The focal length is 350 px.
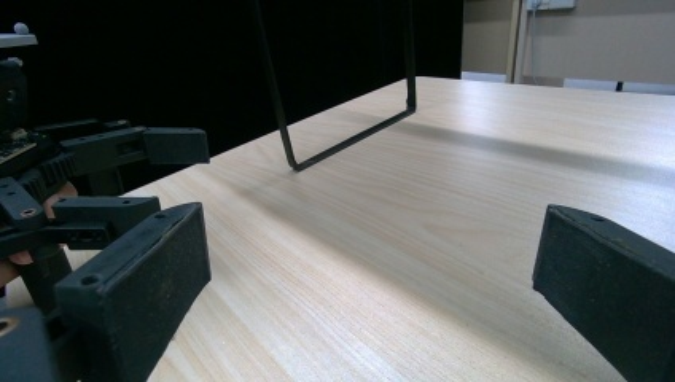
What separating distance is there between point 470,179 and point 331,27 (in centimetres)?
93.7

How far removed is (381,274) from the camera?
0.214 metres

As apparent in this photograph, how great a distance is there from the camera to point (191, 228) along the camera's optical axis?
85 mm

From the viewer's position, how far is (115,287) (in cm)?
5.9

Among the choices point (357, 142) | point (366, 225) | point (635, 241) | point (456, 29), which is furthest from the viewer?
point (456, 29)

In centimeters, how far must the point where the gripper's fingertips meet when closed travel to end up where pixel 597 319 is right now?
6.4

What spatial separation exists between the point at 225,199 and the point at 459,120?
0.281 meters

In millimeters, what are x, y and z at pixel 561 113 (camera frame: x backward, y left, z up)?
(-385, -252, 88)

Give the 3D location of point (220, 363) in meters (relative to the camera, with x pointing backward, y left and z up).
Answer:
(-0.176, 0.059, -0.088)

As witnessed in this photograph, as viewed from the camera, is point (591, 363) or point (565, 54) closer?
point (591, 363)

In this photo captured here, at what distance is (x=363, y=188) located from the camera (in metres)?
0.305

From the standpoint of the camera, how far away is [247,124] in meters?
1.246

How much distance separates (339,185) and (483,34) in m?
1.669

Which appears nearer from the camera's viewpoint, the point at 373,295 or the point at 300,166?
the point at 373,295

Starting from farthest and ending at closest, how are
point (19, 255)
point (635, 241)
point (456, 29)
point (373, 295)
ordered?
point (456, 29), point (373, 295), point (19, 255), point (635, 241)

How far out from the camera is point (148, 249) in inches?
2.73

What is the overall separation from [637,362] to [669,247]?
0.634 ft

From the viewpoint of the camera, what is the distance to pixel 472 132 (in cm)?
37.2

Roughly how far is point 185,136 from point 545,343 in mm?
235

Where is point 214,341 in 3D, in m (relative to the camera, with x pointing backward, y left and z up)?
(-0.188, 0.067, -0.082)

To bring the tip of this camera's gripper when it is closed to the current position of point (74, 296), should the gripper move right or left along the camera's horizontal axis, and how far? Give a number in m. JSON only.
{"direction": "left", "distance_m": 0.052}

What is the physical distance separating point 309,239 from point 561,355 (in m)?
0.162

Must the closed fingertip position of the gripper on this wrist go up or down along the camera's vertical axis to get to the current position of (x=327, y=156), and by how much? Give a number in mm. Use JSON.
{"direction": "up", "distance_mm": 46}

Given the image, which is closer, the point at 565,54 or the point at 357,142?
the point at 357,142

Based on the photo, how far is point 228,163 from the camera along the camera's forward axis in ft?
1.296

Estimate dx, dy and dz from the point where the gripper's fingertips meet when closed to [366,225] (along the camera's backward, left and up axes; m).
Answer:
(-0.146, -0.014, -0.016)

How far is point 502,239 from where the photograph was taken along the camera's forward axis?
0.735 feet
